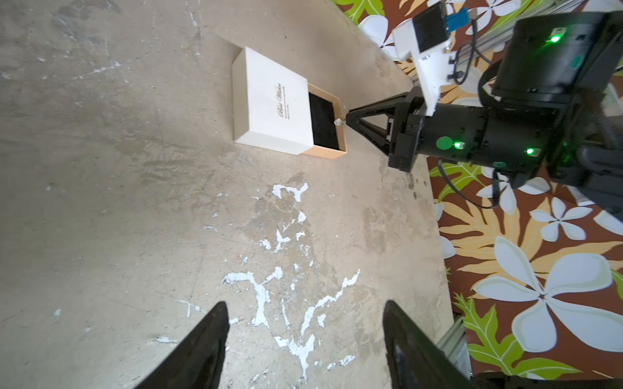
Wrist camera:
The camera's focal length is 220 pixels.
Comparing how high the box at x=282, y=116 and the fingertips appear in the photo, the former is higher.
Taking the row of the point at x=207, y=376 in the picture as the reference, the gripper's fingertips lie above it.
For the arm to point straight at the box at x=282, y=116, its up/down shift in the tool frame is 1.8 in up.
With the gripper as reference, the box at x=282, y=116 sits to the left.
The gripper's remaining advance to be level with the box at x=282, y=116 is 7.9 in.
